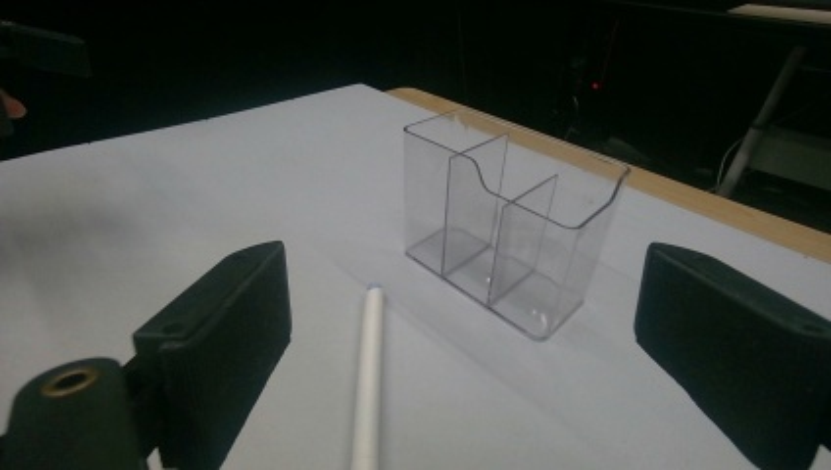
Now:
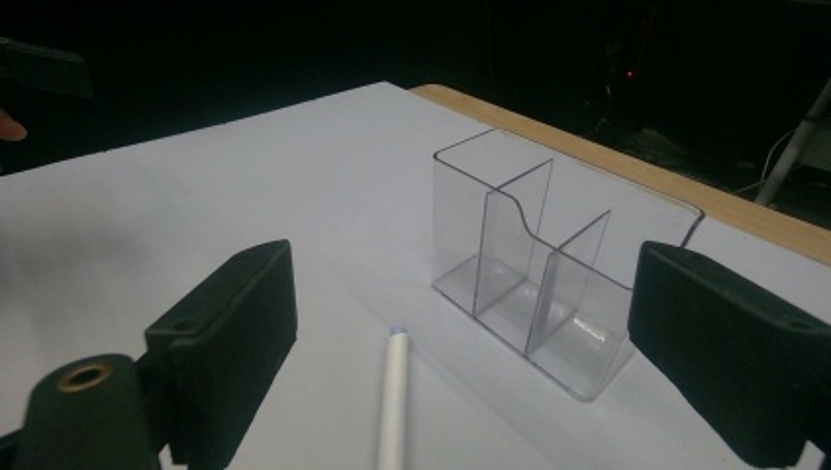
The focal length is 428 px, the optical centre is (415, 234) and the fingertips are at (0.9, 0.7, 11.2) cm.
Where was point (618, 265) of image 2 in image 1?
[568, 215]
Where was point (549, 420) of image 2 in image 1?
[508, 356]
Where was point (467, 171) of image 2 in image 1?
[434, 140]
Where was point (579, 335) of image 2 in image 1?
[535, 289]
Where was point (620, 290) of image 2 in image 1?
[567, 232]
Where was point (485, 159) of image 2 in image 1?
[449, 131]
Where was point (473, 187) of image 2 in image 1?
[438, 152]
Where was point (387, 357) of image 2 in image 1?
[364, 309]
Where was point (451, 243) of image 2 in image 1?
[421, 214]
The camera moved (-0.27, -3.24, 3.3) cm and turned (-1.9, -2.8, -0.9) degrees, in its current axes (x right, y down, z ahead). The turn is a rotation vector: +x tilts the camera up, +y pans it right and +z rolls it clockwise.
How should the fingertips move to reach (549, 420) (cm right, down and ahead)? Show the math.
Same point in image 1: (508, 356)
Lens distortion: small
Corrected for the turn = (508, 356) rotated by (1.9, 2.8, 0.9) degrees = (527, 344)
Parallax in y = 344 - 420 = -76 px
Pixels from centre = 344 - 234 = 110 px
Depth = (focal length * move down - pixels from centre * move ahead) / parallax = (428 * (-3.24) - 110 * 3.3) / (-76) = (-1386.72 - 363) / (-76) = -1749.72 / (-76) = 23.0 cm
Right of the camera = (x - centre x) * depth / focal length = (549 - 415) * 23.0 / 428 = 7.2 cm
Down from the camera = (y - centre y) * depth / focal length = (420 - 234) * 23.0 / 428 = 10.0 cm
Offset = (right, down, depth) - fingertips = (7.2, 10.0, 23.0) - (0.9, 0.7, 11.2) = (6.3, 9.3, 11.8) cm
Between the fingers? no
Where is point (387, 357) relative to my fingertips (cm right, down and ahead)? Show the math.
Same point in image 1: (364, 309)
Lens distortion: small
Corrected for the turn = (364, 309) rotated by (1.9, 2.8, 0.9) degrees = (384, 293)
Parallax in y = 293 - 357 = -64 px
Pixels from centre = 293 - 234 = 59 px
Depth = (focal length * move down - pixels from centre * move ahead) / parallax = (428 * (-3.24) - 59 * 3.3) / (-64) = (-1386.72 - 194.7) / (-64) = -1581.42 / (-64) = 24.7 cm
Right of the camera = (x - centre x) * depth / focal length = (387 - 415) * 24.7 / 428 = -1.6 cm
Down from the camera = (y - centre y) * depth / focal length = (357 - 234) * 24.7 / 428 = 7.1 cm
Offset = (right, down, depth) - fingertips = (-1.6, 7.1, 24.7) - (0.9, 0.7, 11.2) = (-2.5, 6.4, 13.5) cm
Between the fingers? no
